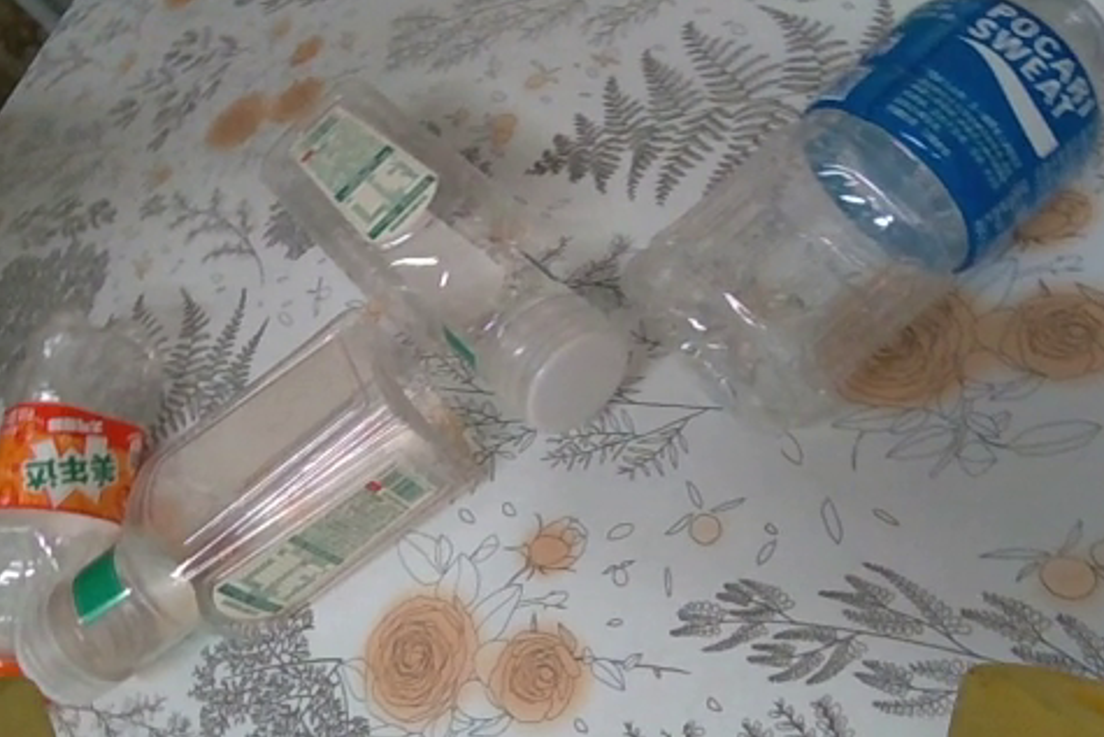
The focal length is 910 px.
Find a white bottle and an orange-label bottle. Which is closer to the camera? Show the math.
White bottle: pixel (419, 229), depth ≈ 29.5 cm
Orange-label bottle: pixel (61, 456), depth ≈ 34.2 cm
Depths: 29.5 < 34.2
Closer to the camera: white bottle
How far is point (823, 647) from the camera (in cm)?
23.2
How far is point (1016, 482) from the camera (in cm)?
23.0
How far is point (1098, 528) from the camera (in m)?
0.217
